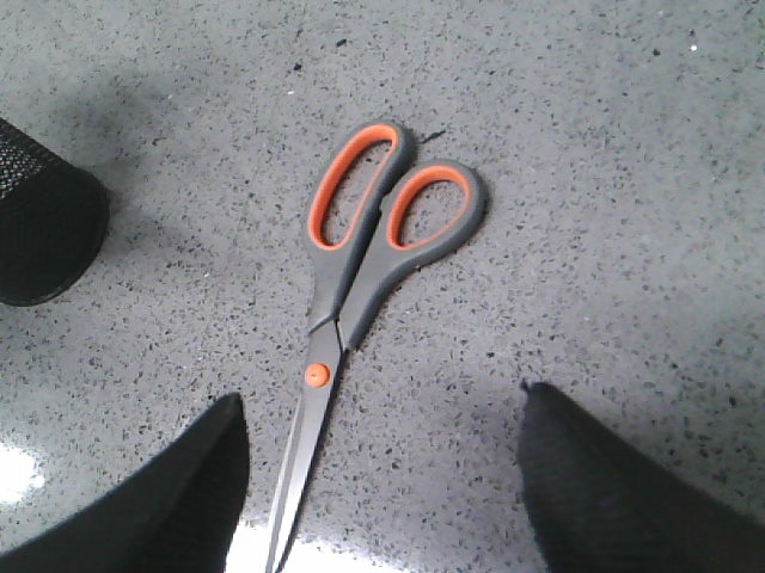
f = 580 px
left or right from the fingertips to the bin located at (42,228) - left
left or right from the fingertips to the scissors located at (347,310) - left
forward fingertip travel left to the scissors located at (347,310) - 12.9 centimeters
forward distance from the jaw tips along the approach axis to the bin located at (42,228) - 18.6 centimeters
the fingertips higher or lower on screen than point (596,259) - lower
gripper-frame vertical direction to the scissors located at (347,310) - down
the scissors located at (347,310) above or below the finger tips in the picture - above
